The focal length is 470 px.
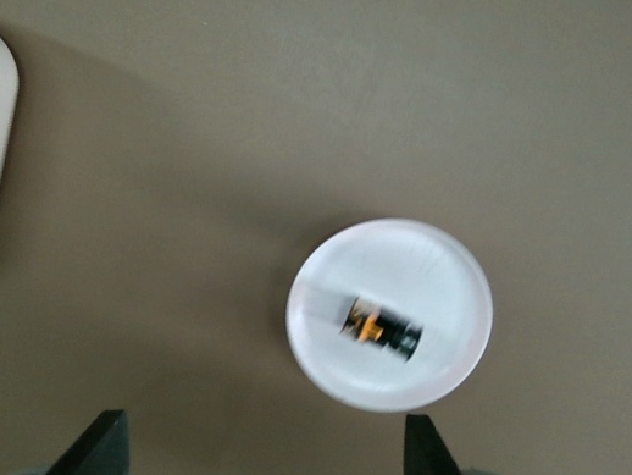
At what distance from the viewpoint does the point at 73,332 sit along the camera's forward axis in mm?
478

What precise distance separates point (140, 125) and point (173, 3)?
109mm

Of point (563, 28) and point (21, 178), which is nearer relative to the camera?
point (563, 28)

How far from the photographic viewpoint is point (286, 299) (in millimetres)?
456

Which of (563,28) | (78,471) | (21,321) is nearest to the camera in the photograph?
(78,471)

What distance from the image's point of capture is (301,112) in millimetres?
421

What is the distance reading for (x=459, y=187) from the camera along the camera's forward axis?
424mm

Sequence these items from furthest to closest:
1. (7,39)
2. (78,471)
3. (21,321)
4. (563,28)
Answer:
(21,321) > (7,39) > (563,28) > (78,471)

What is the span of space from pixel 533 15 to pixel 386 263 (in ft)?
0.782

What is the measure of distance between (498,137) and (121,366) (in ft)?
1.408

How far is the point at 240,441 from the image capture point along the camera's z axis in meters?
0.489

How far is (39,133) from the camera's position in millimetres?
440

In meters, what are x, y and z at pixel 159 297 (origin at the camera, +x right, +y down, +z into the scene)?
(-0.156, 0.060, 0.464)

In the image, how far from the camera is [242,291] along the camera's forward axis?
1.500 feet

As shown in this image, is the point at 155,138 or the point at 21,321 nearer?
the point at 155,138

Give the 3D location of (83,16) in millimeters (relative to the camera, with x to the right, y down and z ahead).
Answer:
(-207, -196, 416)

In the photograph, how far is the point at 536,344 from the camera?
0.448m

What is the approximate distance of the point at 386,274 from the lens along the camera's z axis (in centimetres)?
44.2

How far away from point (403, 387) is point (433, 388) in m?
0.029

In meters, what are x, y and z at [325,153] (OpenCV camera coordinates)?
(0.008, -0.075, 0.426)

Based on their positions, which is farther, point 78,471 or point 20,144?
point 20,144

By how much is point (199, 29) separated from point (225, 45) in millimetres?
26

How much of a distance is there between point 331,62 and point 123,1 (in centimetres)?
18.9
